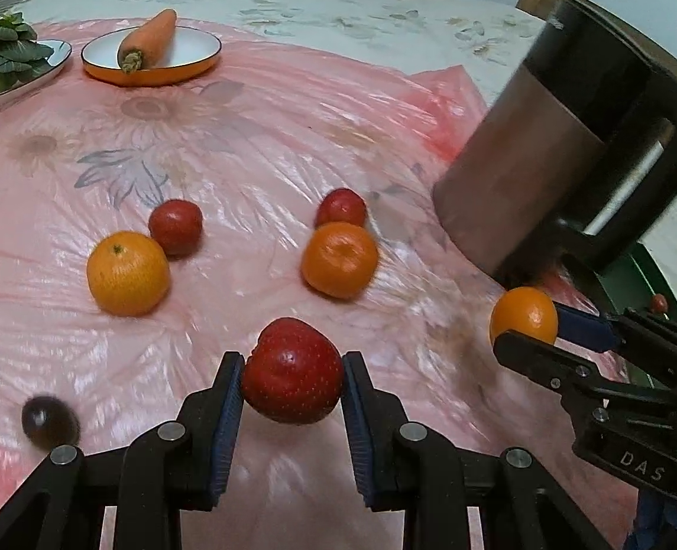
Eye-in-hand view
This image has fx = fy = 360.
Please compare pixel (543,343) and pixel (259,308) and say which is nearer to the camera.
Pixel (543,343).
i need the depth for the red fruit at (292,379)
3.9 inches.
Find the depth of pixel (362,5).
33.2 inches.
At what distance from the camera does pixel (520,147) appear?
9.5 inches.
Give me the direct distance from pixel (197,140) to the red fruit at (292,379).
9.0 inches.
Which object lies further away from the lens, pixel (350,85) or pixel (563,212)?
Pixel (350,85).
